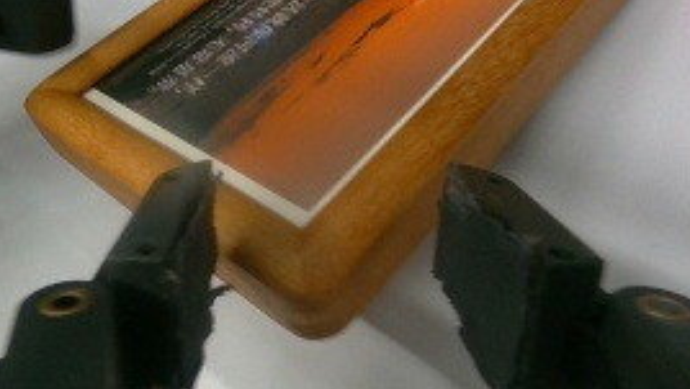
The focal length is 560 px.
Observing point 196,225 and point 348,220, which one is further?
point 348,220

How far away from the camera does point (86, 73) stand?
17.1 centimetres

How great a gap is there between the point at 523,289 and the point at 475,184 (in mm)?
23

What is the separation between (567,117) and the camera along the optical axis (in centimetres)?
17.1

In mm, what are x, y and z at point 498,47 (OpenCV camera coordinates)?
(38, -37, 148)

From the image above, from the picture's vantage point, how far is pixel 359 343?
157 mm

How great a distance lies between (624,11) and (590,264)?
139 millimetres

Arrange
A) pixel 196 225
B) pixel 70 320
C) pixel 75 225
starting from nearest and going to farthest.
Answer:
pixel 70 320 < pixel 196 225 < pixel 75 225

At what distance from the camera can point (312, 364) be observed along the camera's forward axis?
158mm

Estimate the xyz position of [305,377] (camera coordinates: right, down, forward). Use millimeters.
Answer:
(-12, 51, 157)

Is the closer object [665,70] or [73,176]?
[665,70]

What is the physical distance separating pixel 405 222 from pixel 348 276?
0.018 metres

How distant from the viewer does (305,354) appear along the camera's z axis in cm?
16.0

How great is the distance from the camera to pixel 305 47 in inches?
6.51

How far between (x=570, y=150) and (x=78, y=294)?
0.462 feet

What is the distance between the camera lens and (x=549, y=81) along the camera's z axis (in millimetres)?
161

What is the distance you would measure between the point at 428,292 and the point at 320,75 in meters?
0.067

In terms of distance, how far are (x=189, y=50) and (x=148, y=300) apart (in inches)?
4.93

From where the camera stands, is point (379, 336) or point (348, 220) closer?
point (348, 220)

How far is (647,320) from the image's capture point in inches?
2.68

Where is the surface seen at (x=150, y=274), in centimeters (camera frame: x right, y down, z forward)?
(-2.5, 1.0, 6.9)

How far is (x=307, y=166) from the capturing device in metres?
0.122

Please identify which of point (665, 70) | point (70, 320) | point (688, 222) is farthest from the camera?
point (665, 70)
